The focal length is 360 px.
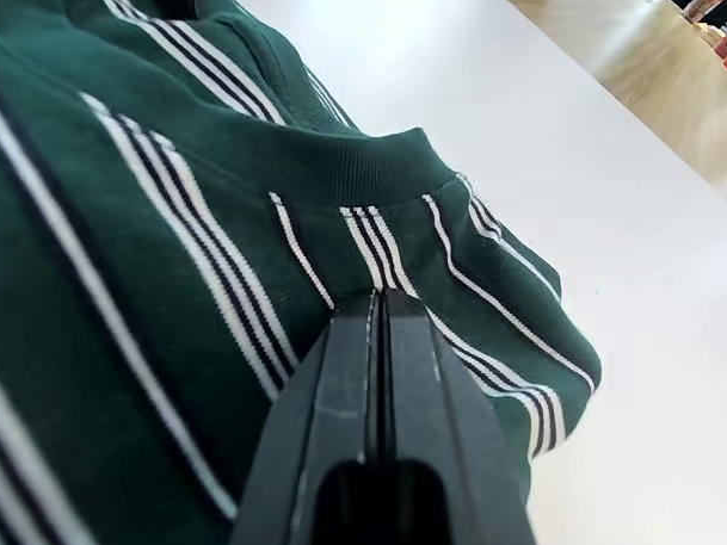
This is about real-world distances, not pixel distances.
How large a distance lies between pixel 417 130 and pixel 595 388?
0.316 feet

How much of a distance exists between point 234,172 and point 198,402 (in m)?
0.056

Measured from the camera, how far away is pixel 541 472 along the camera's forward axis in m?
0.117

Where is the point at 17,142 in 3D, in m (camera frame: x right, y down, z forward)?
(-0.070, -0.026, 0.075)

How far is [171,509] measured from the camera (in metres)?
0.067

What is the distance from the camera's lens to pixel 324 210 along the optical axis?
10.3cm

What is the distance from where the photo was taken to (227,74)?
4.59 inches

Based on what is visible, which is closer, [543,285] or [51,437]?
[51,437]

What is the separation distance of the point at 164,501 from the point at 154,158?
7.3 centimetres

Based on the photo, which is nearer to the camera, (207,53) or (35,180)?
(35,180)

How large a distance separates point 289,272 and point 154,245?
0.096ft

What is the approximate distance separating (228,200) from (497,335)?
85mm

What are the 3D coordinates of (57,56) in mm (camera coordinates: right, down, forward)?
(-76, -54, 93)

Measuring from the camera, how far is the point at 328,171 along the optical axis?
107 millimetres

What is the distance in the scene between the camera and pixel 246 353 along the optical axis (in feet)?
0.259

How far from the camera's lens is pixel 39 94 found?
0.272 feet

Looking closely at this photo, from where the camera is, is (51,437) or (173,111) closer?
(51,437)

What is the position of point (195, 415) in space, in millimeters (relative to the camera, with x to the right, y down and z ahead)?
(-34, 29, 72)

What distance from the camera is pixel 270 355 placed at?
81 mm

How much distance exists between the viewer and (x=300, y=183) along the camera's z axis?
0.102 m

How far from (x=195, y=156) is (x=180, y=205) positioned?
0.015 m
